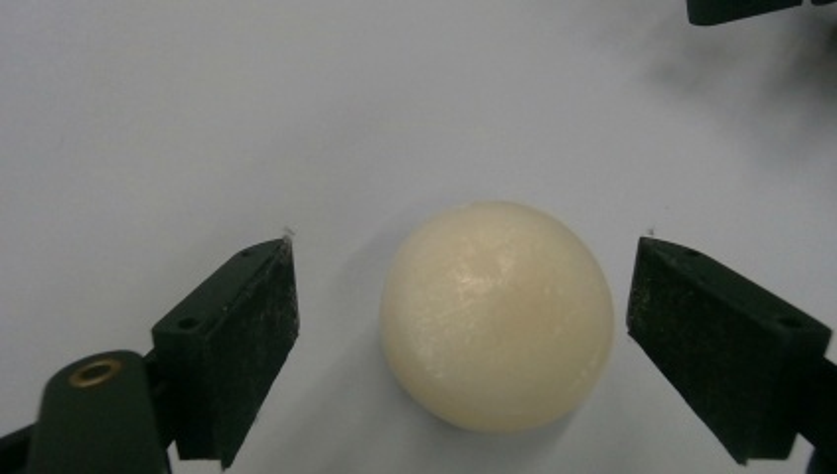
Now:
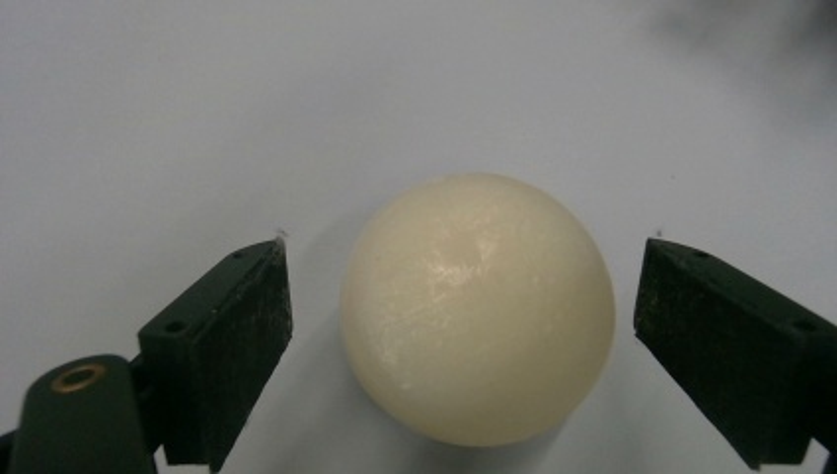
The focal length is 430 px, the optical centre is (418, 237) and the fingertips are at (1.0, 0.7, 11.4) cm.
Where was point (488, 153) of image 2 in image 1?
[503, 183]
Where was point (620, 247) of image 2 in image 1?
[618, 267]
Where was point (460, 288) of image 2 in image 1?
[484, 295]
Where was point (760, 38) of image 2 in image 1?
[745, 88]
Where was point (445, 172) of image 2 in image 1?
[465, 200]
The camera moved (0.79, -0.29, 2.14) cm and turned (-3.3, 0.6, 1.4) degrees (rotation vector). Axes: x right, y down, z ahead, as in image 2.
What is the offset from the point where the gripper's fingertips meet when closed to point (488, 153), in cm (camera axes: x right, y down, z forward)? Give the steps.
In image 1: (503, 183)
Lens distortion: small
Corrected for the turn = (503, 183) rotated by (3.3, -0.6, -1.4) degrees = (497, 156)
Shift in x = 497 − 488 = 9 px, too small to triangulate
Depth by eye ≈ 15.9 cm
Right of the camera = (x − centre x) × depth ÷ focal length = (488 − 418) × 15.9 ÷ 430 = 2.6 cm
Down from the camera = (y − centre y) × depth ÷ focal length = (153 − 237) × 15.9 ÷ 430 = -3.1 cm
Offset = (right, down, depth) − fingertips = (2.6, -3.1, 15.9) − (1.0, 0.7, 11.4) = (1.6, -3.8, 4.5) cm
Would the fingertips close on that exact spot? no
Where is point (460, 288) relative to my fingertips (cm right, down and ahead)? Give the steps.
In image 1: (484, 295)
Lens distortion: small
Corrected for the turn = (484, 295) rotated by (3.3, -0.6, -1.4) degrees = (480, 268)
Shift in x = 480 − 460 = 20 px
Pixels from centre = 480 − 418 = 62 px
Depth = (focal length × move right − pixels from centre × move ahead) ÷ shift = (430 × 0.79 − 62 × 2.14) ÷ 20 = (339.7 − 132.68) ÷ 20 = 207.02 ÷ 20 = 10.4 cm
Right of the camera = (x − centre x) × depth ÷ focal length = (460 − 418) × 10.4 ÷ 430 = 1.0 cm
Down from the camera = (y − centre y) × depth ÷ focal length = (288 − 237) × 10.4 ÷ 430 = 1.2 cm
Offset = (right, down, depth) − fingertips = (1.0, 1.2, 10.4) − (1.0, 0.7, 11.4) = (0.0, 0.5, -1.0) cm
Would the fingertips close on that exact spot? yes
